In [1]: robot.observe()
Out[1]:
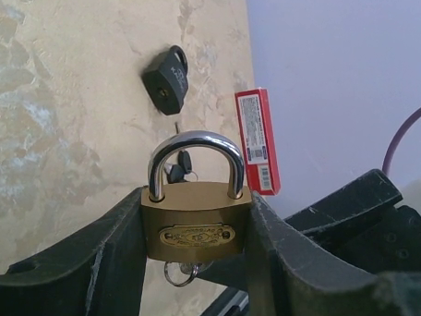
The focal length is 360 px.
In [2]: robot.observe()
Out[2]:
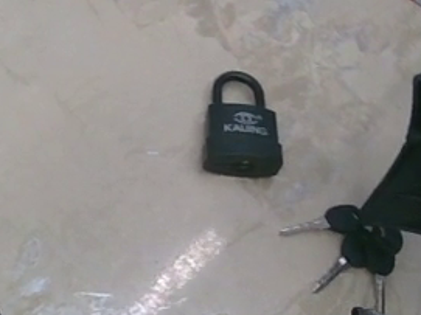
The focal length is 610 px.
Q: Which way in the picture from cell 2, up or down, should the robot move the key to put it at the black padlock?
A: up
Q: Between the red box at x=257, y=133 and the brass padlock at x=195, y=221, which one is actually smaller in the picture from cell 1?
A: the brass padlock
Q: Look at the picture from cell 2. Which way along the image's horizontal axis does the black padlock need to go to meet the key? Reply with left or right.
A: right
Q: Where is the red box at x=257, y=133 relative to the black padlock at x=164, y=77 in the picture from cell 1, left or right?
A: right
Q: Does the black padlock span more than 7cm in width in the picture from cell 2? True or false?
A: false
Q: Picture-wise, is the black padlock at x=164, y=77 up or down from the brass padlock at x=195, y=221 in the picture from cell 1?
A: up
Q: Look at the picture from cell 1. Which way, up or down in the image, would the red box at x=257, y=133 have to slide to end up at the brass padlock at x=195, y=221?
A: down
